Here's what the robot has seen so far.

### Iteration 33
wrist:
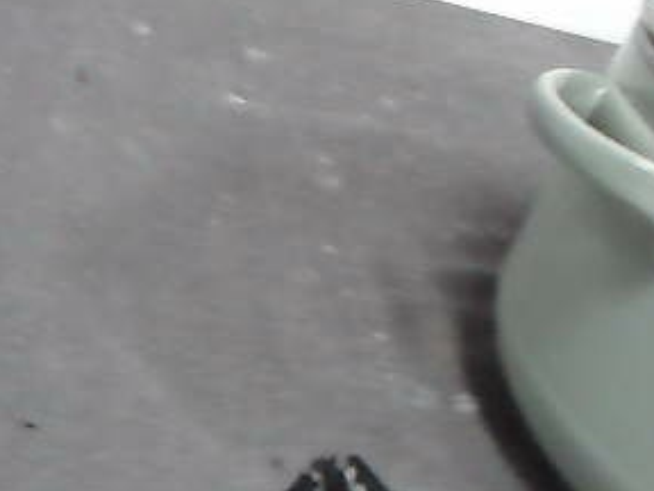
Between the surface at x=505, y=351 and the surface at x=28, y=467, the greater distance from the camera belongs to the surface at x=505, y=351.
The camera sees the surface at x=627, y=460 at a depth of 0.300 metres.
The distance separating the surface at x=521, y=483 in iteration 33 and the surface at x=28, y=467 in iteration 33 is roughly 0.163 metres.

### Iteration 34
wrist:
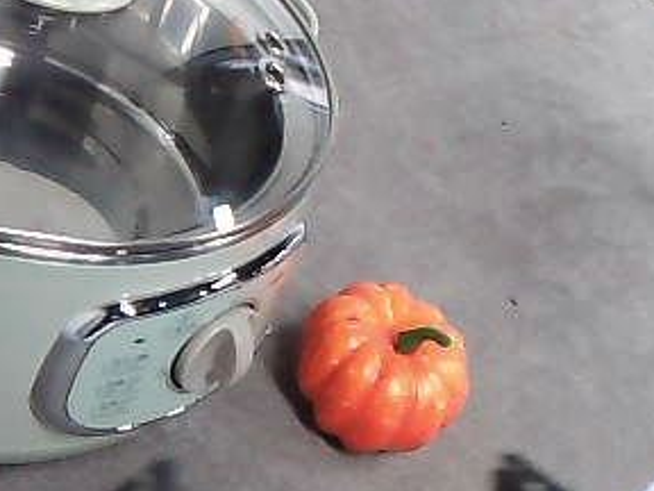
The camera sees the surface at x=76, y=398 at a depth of 0.352 metres.

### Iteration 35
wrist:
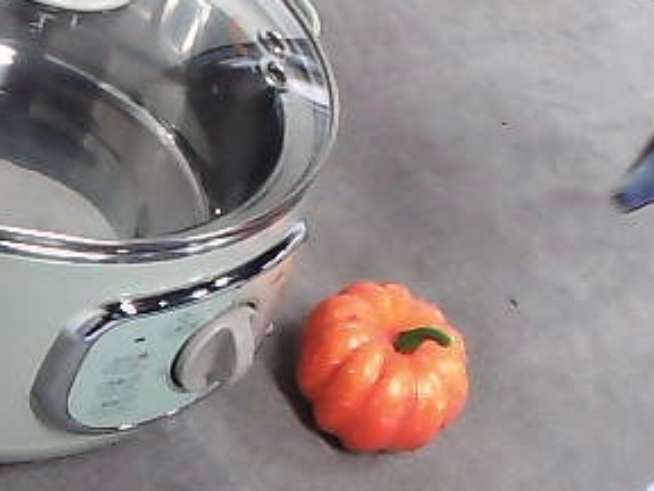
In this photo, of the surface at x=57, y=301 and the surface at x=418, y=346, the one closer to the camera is the surface at x=57, y=301.
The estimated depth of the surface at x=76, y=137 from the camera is 0.503 metres.
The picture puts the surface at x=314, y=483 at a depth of 0.461 metres.
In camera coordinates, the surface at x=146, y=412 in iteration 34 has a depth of 0.381 metres.

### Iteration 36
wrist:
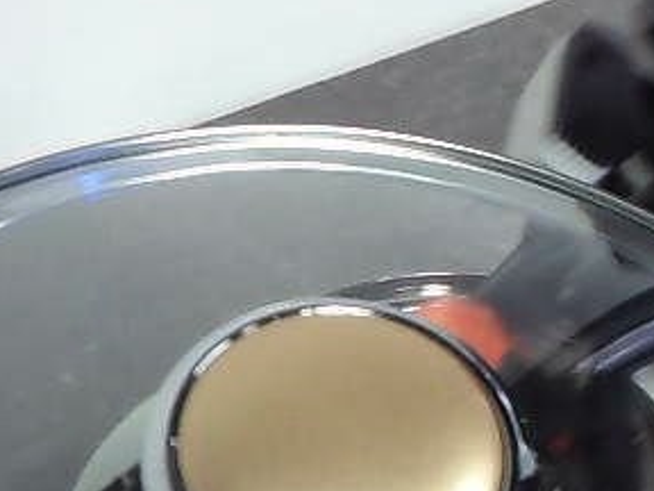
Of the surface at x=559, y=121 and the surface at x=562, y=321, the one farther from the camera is the surface at x=559, y=121.

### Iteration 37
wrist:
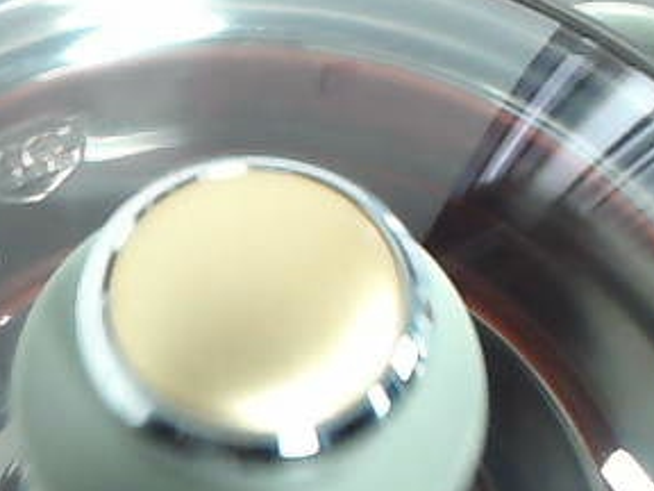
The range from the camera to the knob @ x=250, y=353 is 0.136 metres.

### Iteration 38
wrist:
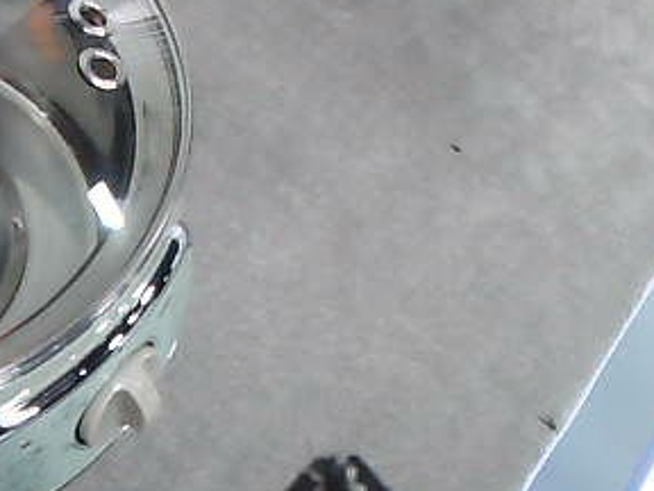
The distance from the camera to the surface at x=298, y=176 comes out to 0.526 metres.
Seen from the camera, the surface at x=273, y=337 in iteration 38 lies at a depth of 0.473 metres.
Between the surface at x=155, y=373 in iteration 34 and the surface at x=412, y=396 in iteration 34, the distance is 0.141 metres.
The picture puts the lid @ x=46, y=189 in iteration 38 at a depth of 0.441 metres.
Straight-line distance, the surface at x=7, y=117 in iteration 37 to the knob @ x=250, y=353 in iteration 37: 0.120 metres.
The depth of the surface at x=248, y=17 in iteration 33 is 0.649 metres.
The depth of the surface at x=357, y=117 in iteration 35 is 0.681 metres.
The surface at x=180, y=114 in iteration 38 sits 0.363 metres from the camera.
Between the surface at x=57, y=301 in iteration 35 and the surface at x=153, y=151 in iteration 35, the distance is 0.186 metres.
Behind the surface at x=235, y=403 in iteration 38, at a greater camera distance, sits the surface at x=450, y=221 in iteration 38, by 0.083 metres.
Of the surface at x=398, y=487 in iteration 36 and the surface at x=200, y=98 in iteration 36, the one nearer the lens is the surface at x=398, y=487 in iteration 36.
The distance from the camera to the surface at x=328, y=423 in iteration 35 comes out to 0.471 metres.
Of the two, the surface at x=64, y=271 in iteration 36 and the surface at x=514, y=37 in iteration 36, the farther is the surface at x=514, y=37 in iteration 36.
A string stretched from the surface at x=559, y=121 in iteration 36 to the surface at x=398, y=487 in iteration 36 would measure 0.228 metres.
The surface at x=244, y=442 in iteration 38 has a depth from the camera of 0.442 metres.
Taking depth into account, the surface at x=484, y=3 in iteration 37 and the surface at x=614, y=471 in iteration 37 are 0.124 metres apart.
